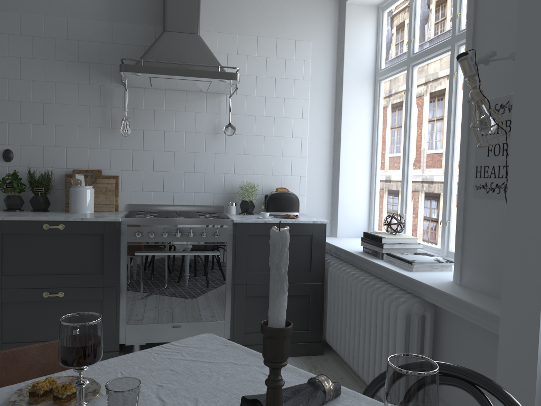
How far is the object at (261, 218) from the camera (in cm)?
358.2
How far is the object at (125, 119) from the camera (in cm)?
369.2
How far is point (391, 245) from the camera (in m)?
3.201
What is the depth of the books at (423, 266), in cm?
285.7
